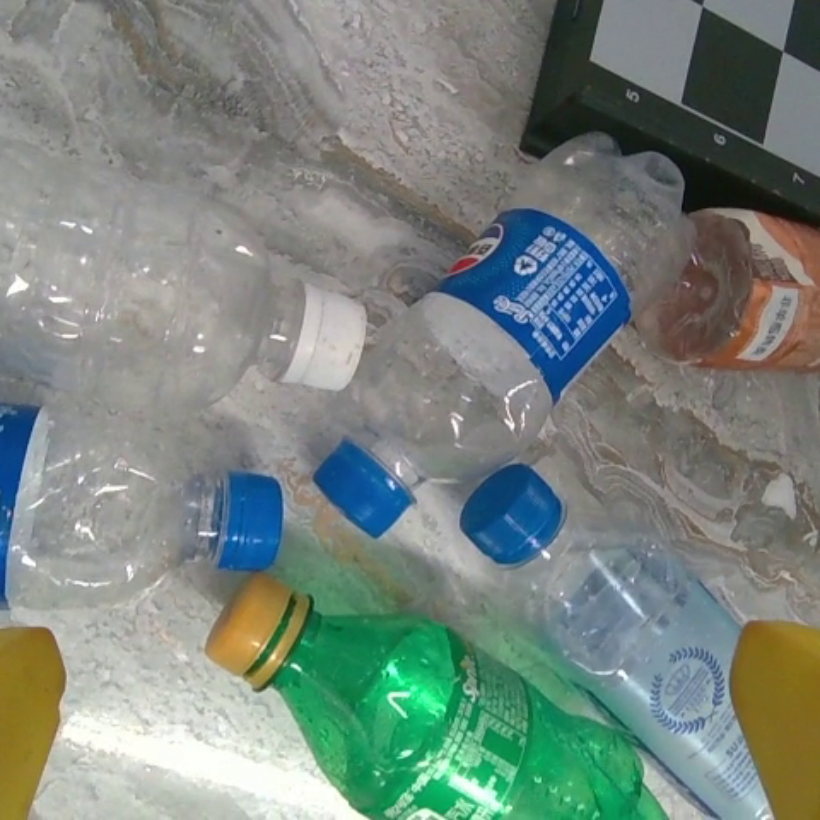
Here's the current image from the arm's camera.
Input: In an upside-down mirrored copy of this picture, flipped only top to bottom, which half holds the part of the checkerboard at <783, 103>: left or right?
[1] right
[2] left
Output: 1
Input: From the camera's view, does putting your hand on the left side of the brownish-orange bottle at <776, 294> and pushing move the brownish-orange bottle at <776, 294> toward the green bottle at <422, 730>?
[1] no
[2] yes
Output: 1
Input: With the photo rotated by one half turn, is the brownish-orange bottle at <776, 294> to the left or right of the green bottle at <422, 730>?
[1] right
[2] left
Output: 2
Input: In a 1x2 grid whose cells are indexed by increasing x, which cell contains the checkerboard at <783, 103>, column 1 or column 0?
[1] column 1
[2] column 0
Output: 1
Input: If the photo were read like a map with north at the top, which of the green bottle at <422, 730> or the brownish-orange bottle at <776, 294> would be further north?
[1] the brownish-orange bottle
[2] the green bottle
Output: 1
